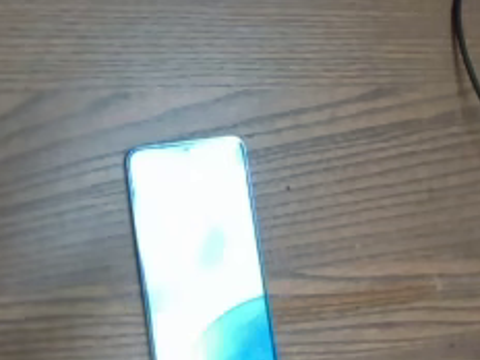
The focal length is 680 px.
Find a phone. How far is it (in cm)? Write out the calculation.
Pixel: (189, 176)
Opposite edges: (142, 281), (260, 263)
Size in the image = sqrt((260 - 142)^2 + (281 - 263)^2) = 119 px
True size: about 7.4 cm
Depth = focal length * true size / size in the image = 680 * 7.4 / 119 = 42.3 cm
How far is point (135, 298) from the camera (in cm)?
40.6
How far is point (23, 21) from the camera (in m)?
0.42
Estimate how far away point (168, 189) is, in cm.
41.3
